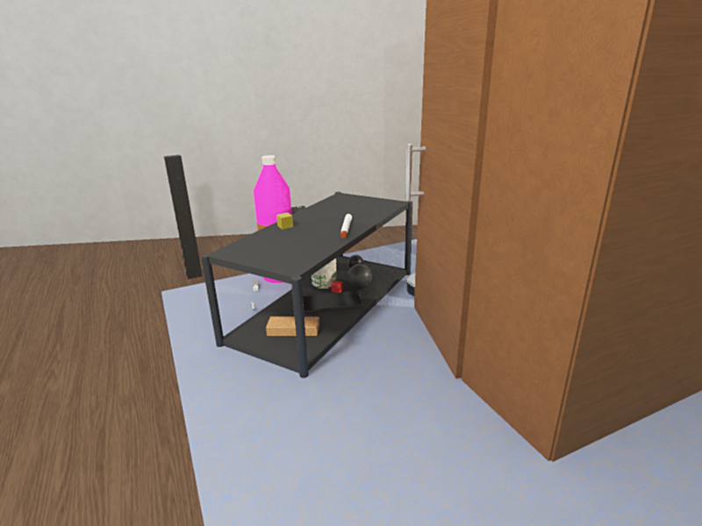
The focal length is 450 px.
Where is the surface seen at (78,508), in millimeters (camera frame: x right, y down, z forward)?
(-907, 817, 1506)

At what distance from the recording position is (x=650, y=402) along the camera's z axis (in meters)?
0.688

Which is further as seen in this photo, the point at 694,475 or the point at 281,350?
the point at 281,350

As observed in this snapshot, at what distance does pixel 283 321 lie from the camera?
917mm

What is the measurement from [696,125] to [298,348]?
622 mm

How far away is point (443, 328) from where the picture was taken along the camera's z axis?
2.721ft

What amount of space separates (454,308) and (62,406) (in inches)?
76.10

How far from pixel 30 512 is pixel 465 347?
160.6cm

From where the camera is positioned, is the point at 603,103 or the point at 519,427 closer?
the point at 603,103

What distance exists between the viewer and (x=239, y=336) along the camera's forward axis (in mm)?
908

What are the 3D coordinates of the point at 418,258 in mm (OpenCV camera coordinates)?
(141, -10, 952)

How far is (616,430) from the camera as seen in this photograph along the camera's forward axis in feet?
2.208

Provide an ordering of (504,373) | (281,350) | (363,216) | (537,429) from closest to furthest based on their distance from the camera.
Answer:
(537,429) → (504,373) → (281,350) → (363,216)

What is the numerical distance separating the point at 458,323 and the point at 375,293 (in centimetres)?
33.2

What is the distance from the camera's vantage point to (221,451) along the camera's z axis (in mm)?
659

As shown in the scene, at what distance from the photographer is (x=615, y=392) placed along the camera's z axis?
0.629m

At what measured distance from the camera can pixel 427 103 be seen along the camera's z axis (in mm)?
807
